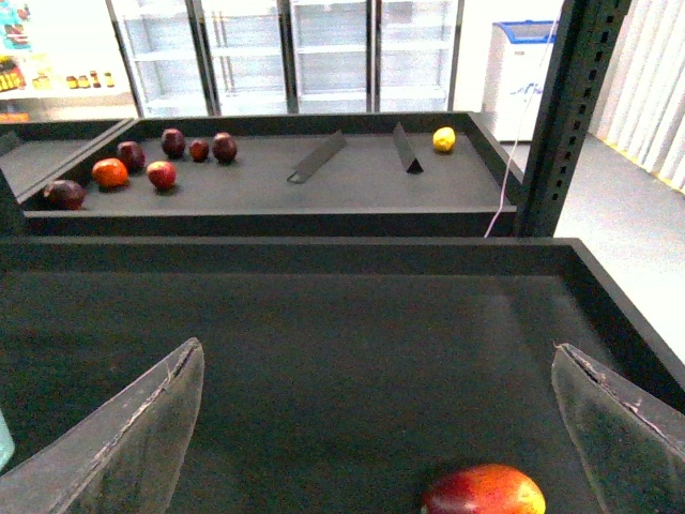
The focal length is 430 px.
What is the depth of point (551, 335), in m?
0.673
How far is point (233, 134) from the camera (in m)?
1.531
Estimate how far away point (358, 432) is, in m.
0.534
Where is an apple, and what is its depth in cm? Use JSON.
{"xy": [482, 494], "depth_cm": 41.3}
